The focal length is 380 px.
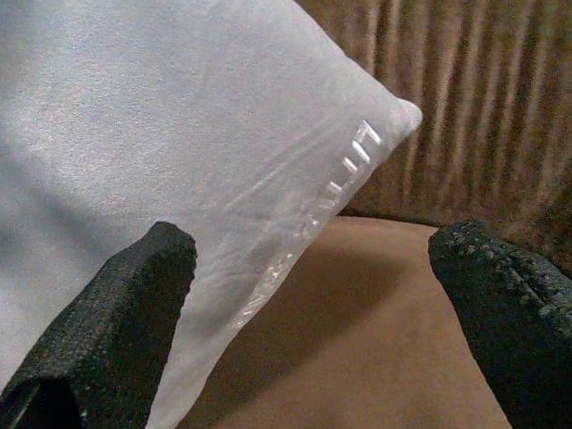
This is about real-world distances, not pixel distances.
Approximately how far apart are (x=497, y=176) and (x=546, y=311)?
50.0 cm

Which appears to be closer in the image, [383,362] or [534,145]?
[383,362]

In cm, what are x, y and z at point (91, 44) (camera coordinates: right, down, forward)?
(-7.6, -6.6, 14.3)

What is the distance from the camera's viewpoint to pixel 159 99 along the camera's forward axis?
16.2 cm

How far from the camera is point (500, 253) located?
0.259ft

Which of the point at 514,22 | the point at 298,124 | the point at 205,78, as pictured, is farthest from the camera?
the point at 514,22

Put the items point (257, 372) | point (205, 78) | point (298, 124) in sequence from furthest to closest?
point (257, 372) → point (298, 124) → point (205, 78)

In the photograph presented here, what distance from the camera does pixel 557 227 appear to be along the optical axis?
495 mm

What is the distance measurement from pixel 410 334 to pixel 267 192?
0.29 metres

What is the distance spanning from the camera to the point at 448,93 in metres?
0.48

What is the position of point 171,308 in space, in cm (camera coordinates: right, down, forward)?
(-2.6, 2.2, 8.6)

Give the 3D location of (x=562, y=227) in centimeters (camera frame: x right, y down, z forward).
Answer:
(36.2, 1.7, 49.1)

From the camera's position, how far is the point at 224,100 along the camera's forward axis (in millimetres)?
184

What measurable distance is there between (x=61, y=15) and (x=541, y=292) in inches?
6.72

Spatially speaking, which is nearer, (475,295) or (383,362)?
(475,295)

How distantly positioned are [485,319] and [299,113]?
142 millimetres

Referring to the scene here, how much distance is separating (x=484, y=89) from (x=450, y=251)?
460mm

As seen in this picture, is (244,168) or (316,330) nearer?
(244,168)

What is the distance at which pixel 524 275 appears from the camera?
0.07 m

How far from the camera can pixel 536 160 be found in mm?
475

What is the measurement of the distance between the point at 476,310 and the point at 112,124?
144 mm

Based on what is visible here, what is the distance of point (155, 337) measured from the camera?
7.7cm

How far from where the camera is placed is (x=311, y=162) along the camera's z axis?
0.694 feet
